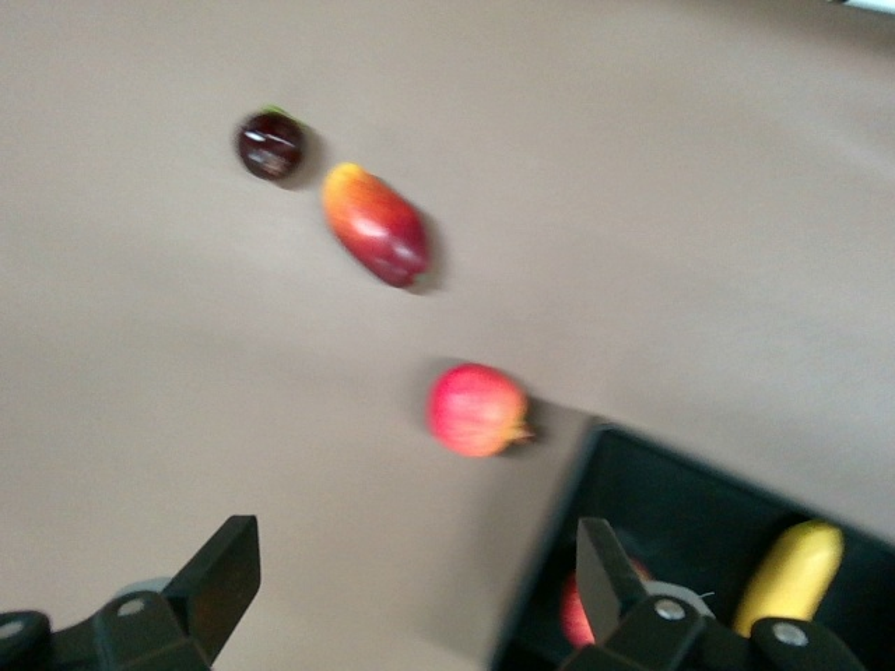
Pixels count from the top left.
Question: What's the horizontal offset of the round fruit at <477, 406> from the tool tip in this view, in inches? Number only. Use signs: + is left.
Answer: -1.2

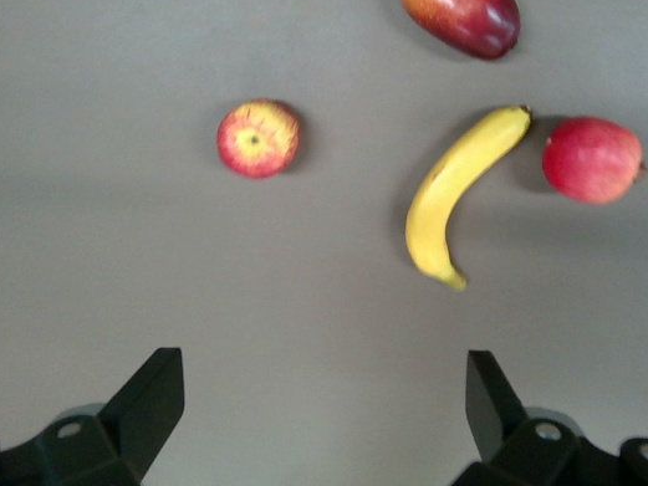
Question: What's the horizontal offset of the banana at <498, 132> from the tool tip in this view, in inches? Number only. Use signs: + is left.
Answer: -5.5

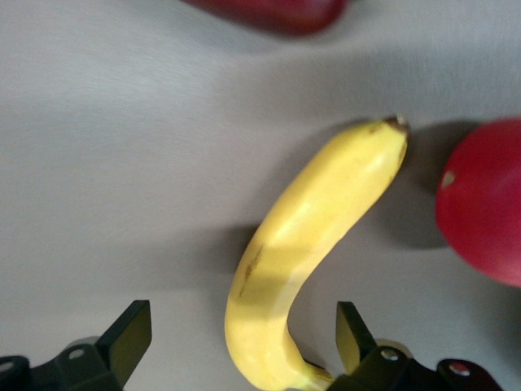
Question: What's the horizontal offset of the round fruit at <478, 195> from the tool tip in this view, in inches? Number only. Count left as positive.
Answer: -3.9

